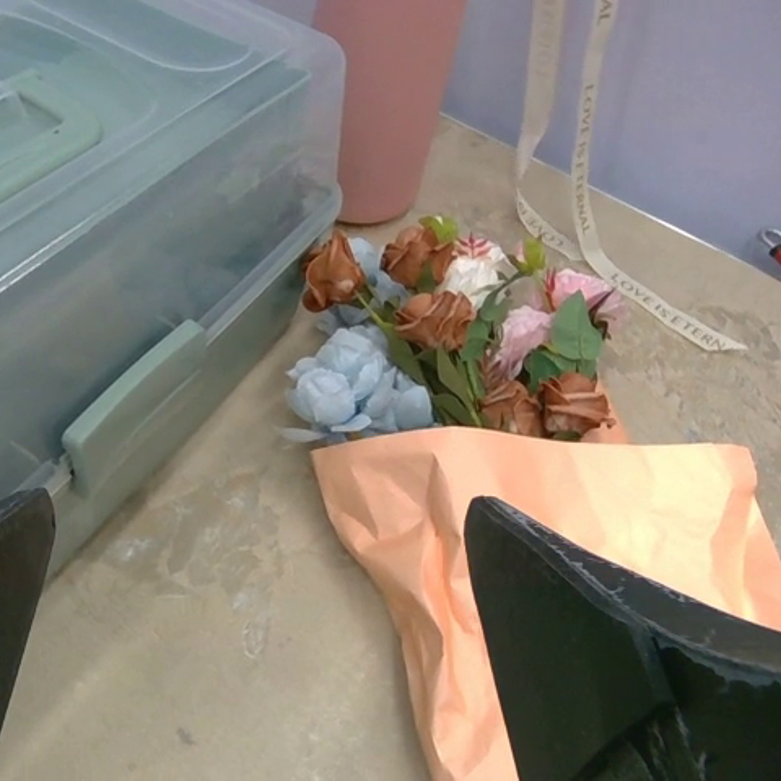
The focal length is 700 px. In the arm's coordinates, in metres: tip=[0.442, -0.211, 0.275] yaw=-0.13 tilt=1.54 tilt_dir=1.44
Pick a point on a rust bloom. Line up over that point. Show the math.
Rust bloom: at (332, 272)
Spot straight below the gripper: (227, 776)
Offset right in the picture ≈ 0.047 m
Offset up in the picture ≈ 0.264 m
Picture right, in the arm's axes = (cos(yaw), sin(yaw)) = (cos(-0.13), sin(-0.13)) = (0.992, -0.130)
Picture up, in the arm's axes = (-sin(yaw), cos(yaw)) = (0.130, 0.992)
Move = offset right × picture right + offset up × picture up = 0.047 × (0.992, -0.130) + 0.264 × (0.130, 0.992) = (0.081, 0.256) m
Goal = tip + move = (0.442, -0.211) + (0.081, 0.256) = (0.523, 0.045) m
Length of the move = √(0.081² + 0.256²) = 0.269 m
Lined up before the move (within 0.02 m)? 0.269 ≥ 0.02, so no
